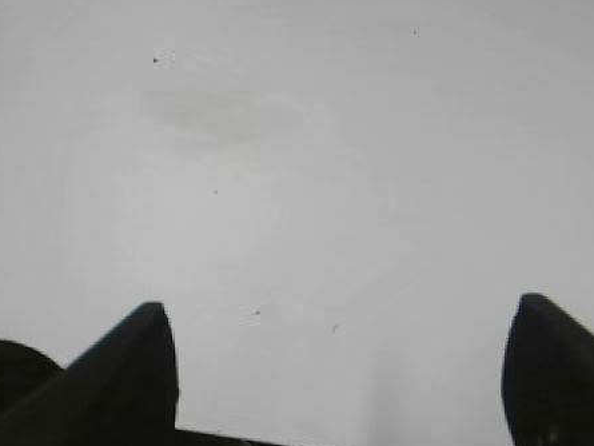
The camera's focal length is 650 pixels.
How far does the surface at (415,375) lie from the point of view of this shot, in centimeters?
25.9 cm
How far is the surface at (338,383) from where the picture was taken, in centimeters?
26.2 cm
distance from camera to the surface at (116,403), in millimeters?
94 mm
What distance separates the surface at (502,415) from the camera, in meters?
0.254 m
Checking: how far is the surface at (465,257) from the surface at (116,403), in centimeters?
19.6 cm
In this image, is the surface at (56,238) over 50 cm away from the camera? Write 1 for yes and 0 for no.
0
